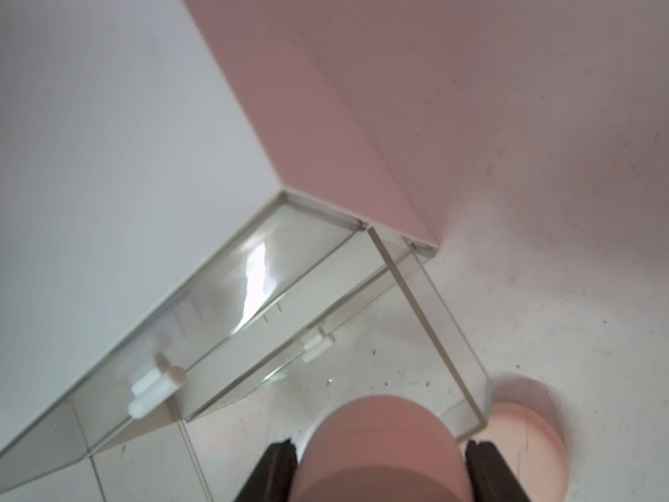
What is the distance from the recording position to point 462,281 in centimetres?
19.7

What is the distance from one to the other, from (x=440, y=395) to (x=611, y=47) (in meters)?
0.19

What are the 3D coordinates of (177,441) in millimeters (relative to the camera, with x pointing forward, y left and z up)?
(279, 104, -120)

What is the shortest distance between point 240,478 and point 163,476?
0.211 feet

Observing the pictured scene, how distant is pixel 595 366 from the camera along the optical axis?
165 millimetres

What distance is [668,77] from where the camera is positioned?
0.523 feet

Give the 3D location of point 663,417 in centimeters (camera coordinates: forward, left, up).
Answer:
(15.2, -14.6, -6.9)

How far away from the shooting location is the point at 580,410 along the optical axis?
0.17 metres

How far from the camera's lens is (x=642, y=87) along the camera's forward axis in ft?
0.54

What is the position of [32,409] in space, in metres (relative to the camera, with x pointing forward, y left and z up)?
(0.116, 0.079, -0.039)

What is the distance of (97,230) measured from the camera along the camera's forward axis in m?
0.11

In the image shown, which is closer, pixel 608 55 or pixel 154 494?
pixel 608 55

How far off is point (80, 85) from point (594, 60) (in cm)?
21.2

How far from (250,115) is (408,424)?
0.260 ft

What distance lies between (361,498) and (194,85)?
0.10 meters

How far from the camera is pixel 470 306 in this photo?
0.638ft

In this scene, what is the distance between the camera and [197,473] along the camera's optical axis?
269 mm

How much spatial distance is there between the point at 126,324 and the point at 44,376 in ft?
0.11

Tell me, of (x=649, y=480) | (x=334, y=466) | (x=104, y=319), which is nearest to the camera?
(x=334, y=466)

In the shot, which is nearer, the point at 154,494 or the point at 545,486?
the point at 545,486

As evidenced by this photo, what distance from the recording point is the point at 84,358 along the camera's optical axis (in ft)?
0.36

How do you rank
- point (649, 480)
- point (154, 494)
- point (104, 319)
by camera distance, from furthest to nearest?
point (154, 494) > point (649, 480) > point (104, 319)

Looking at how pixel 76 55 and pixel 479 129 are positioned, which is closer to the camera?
pixel 76 55
